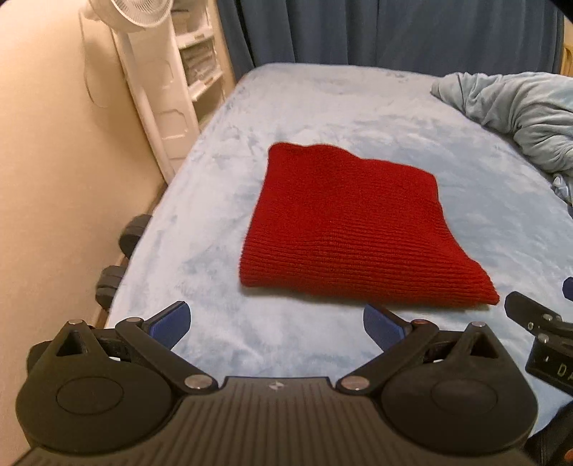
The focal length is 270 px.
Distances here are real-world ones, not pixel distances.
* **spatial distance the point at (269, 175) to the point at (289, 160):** 0.042 metres
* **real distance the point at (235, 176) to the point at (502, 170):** 0.672 metres
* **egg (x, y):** egg not found
